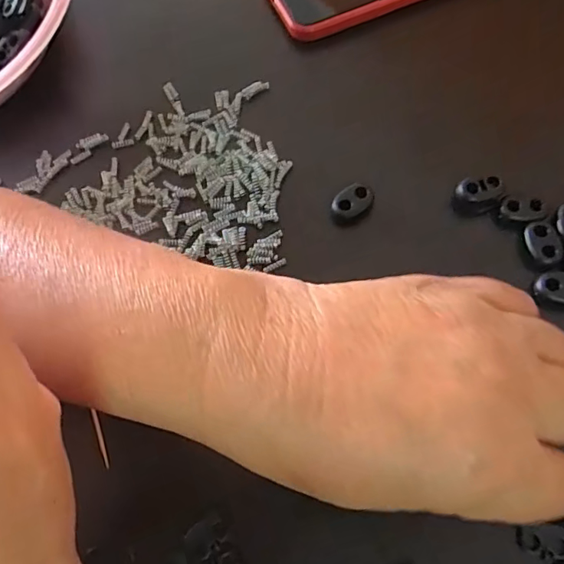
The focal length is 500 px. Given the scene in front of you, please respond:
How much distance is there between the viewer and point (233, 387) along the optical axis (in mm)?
139

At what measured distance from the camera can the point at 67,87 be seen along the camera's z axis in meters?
0.308

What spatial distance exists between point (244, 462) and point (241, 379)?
3.1 cm

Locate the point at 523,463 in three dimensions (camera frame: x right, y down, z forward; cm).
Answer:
(6.3, 4.7, 13.2)

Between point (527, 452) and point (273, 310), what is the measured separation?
78 mm

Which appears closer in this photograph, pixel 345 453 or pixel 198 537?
pixel 345 453

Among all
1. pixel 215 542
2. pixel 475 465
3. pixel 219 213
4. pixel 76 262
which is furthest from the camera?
pixel 219 213

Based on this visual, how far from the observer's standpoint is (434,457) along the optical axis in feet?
0.425

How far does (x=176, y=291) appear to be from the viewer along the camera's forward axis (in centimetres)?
14.7

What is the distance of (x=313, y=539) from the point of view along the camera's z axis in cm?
19.2

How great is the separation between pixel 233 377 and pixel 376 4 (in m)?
0.241

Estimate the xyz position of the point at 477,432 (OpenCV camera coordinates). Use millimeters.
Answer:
(50, 39, 130)

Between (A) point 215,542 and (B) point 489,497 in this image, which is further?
(A) point 215,542

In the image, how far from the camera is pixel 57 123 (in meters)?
0.317

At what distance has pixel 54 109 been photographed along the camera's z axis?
0.318 metres

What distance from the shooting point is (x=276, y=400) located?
13.8 centimetres

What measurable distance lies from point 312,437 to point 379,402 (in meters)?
0.021

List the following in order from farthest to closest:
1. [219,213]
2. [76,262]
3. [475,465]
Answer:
[219,213] → [76,262] → [475,465]

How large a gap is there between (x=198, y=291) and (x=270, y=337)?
0.083 ft

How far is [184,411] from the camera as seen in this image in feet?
0.473

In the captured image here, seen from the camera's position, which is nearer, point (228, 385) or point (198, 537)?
point (228, 385)

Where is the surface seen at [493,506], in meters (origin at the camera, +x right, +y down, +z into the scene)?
(0.057, 0.061, 0.136)

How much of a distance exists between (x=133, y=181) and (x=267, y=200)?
2.74 inches
